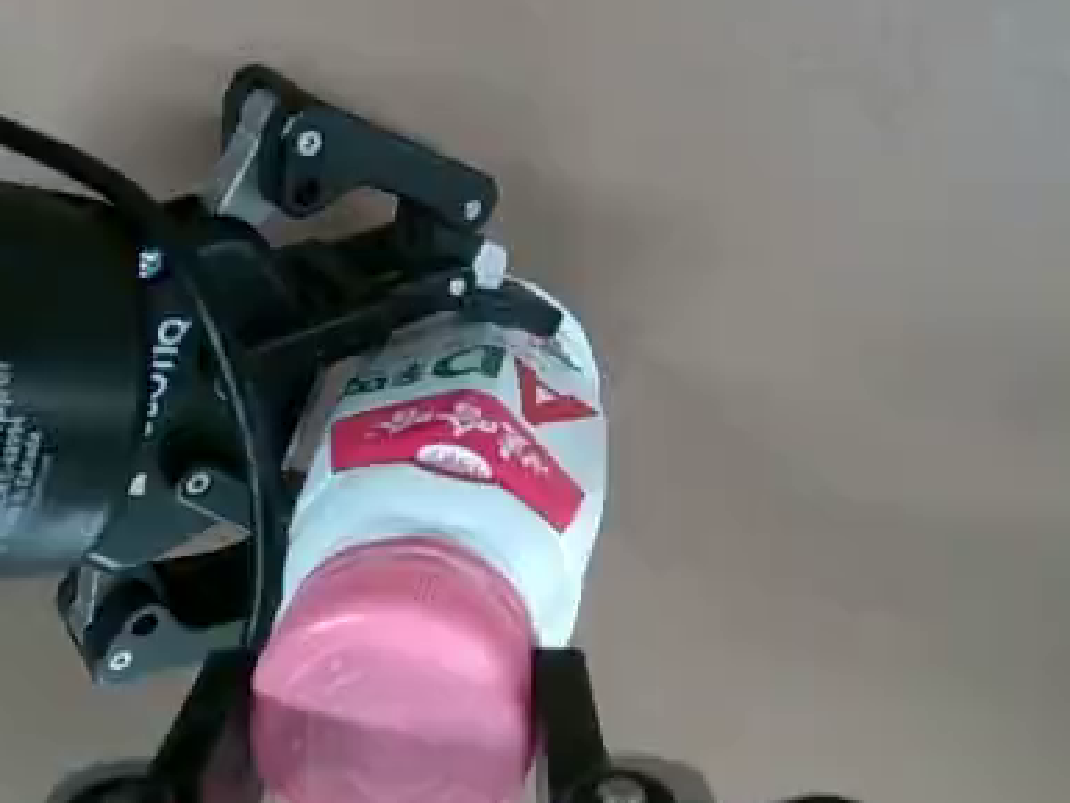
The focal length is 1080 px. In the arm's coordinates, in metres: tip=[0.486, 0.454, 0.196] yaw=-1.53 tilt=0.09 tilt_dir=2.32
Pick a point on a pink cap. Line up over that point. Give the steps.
Pink cap: pixel (393, 693)
Spot straight below the gripper: (403, 692)
Offset right in the image ≈ 0.001 m
Offset up in the image ≈ 0.009 m
Image right, in the arm's axes = (cos(yaw), sin(yaw)) = (cos(-1.53), sin(-1.53)) = (0.041, -0.999)
Image up, in the arm's axes = (-sin(yaw), cos(yaw)) = (0.999, 0.041)
Move = offset right · image right + offset up · image up = 0.001 · (0.041, -0.999) + 0.009 · (0.999, 0.041) = (0.009, -0.001) m
New position = tip + move = (0.486, 0.454) + (0.009, -0.001) = (0.495, 0.453) m
Distance to move = √(0.009² + (-0.001)²) = 0.009 m
Lined up already (within 0.02 m)? 0.009 < 0.02, so yes
